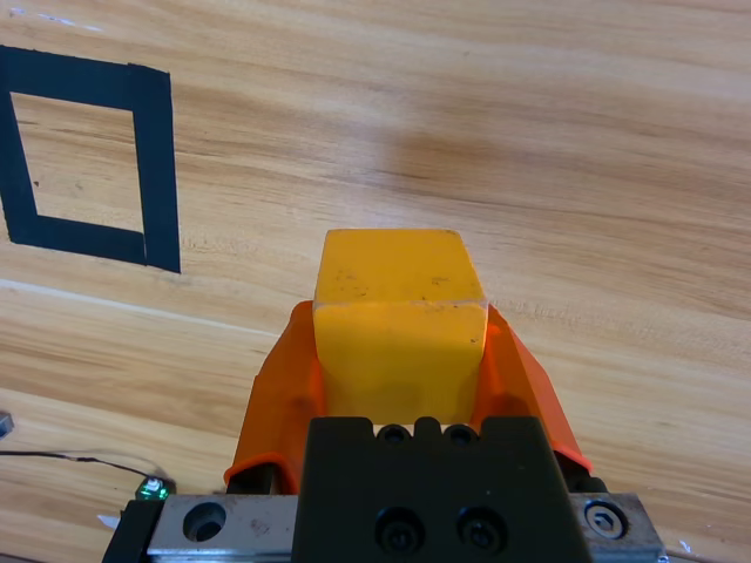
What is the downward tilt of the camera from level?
Approximately 62°.

